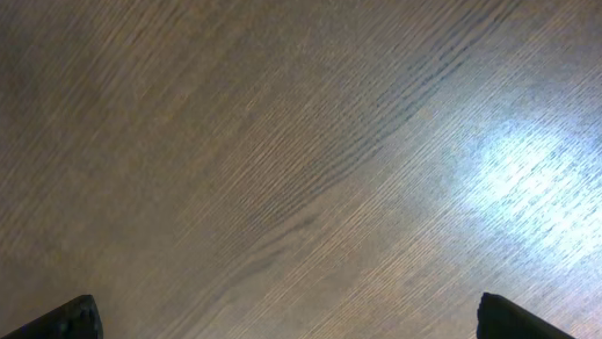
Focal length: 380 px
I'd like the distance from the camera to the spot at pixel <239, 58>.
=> about 263 mm
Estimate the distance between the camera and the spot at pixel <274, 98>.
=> about 271 mm
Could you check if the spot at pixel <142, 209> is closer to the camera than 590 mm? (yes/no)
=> yes
